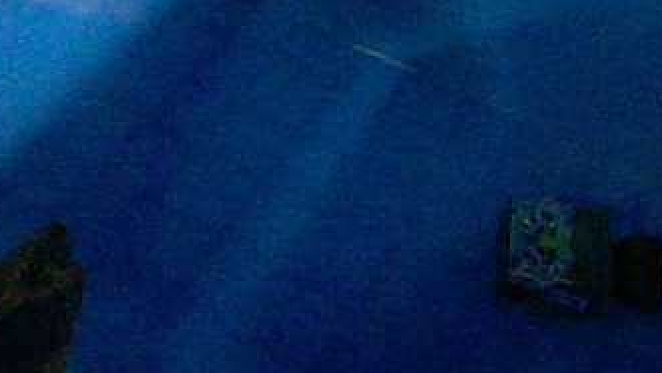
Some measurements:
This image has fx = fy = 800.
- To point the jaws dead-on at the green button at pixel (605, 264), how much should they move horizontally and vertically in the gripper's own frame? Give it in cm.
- The alignment correction needed for the green button at pixel (605, 264) in the gripper's frame is 8.9 cm to the right and 13.4 cm down.
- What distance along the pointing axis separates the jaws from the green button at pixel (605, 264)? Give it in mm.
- The green button at pixel (605, 264) is 140 mm ahead.
